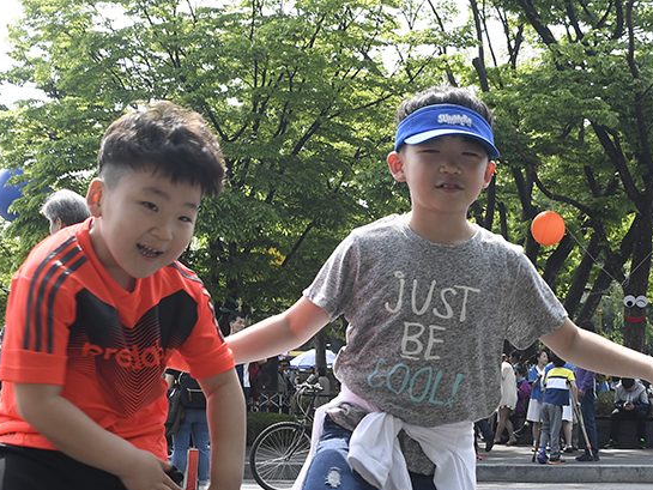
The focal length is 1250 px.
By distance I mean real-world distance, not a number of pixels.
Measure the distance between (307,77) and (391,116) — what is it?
2.38m

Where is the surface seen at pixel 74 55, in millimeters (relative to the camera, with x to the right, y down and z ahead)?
(-4042, -3065, 20762)

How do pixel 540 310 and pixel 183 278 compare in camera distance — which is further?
pixel 540 310

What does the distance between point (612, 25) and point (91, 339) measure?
20.2 metres

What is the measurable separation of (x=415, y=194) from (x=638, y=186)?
19425 mm

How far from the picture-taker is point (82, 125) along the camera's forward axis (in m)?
20.4

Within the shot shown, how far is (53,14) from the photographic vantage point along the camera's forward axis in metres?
22.3

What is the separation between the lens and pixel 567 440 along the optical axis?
18151 millimetres

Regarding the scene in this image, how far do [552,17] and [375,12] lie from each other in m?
3.28

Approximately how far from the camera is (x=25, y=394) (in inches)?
98.4

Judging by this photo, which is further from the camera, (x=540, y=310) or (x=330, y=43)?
(x=330, y=43)

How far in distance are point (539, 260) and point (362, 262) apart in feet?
70.9

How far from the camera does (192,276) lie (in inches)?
113

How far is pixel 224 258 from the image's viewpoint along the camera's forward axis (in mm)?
21253

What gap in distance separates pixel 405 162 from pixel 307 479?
85cm

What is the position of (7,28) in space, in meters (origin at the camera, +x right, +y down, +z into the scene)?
(-5.98, -4.10, 24.37)

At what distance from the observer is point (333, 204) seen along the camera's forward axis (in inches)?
807

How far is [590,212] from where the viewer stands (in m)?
22.3

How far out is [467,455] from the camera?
3.10 m

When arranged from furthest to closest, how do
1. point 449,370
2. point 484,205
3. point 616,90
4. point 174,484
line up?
1. point 484,205
2. point 616,90
3. point 449,370
4. point 174,484

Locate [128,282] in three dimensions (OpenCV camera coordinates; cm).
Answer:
(-41, 8, 266)

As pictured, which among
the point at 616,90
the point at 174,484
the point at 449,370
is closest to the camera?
the point at 174,484
